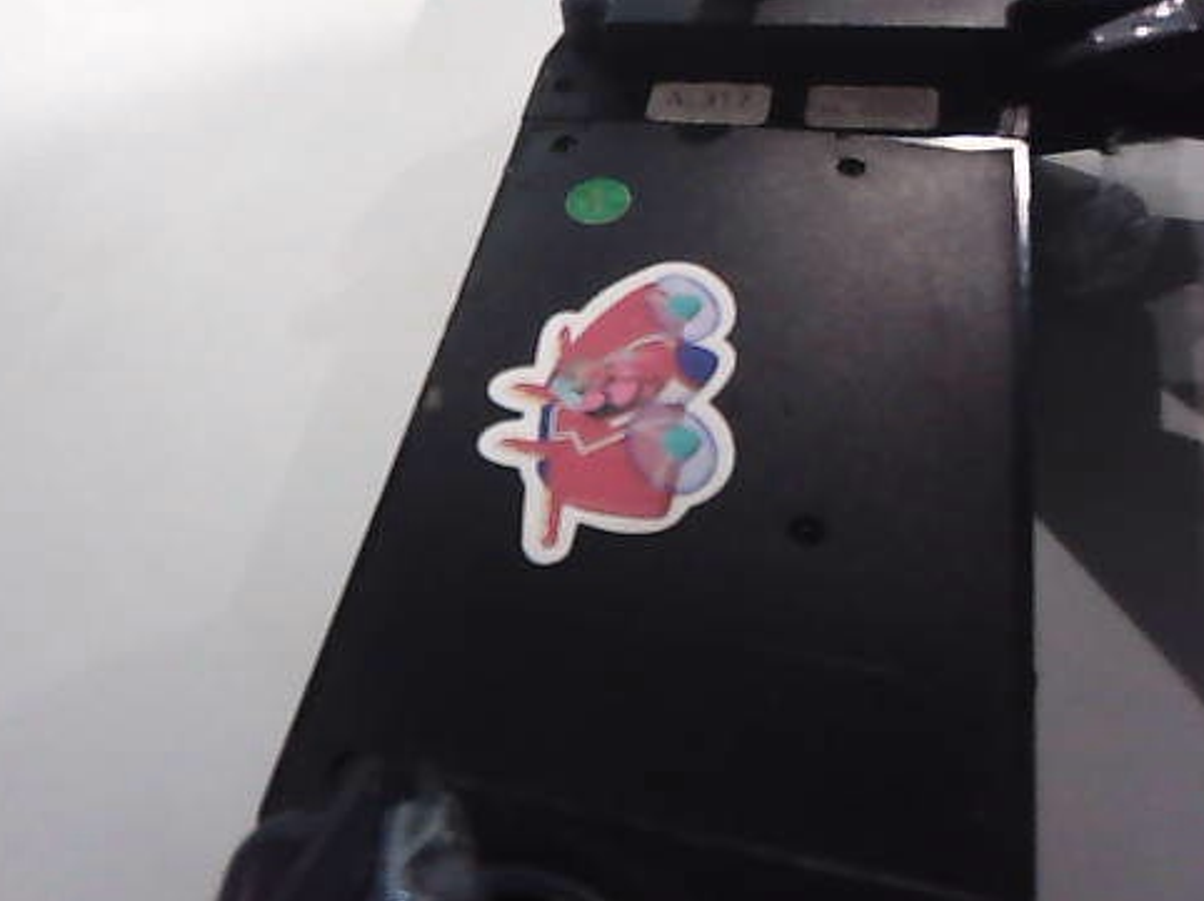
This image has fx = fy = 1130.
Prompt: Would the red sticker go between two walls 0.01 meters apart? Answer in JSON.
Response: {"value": false}

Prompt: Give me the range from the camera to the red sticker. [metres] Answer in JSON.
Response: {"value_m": 0.15}

